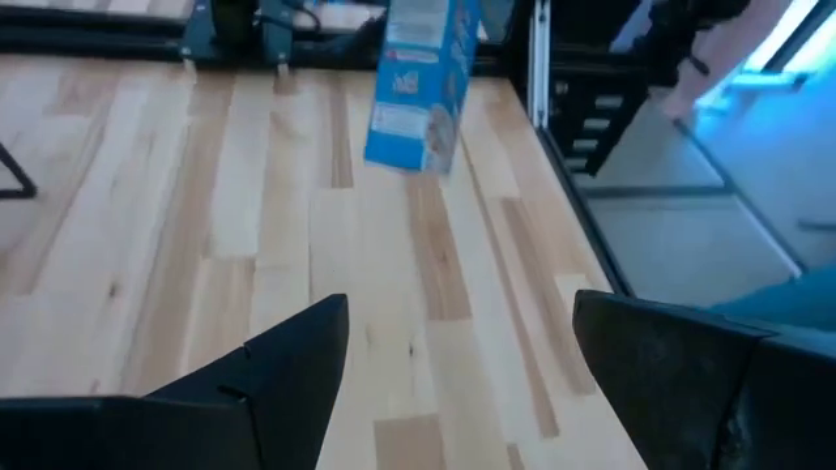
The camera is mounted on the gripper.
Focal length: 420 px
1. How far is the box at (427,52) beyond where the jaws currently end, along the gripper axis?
~183 mm
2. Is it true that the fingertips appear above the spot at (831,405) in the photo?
yes
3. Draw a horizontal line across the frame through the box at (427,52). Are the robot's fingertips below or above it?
below
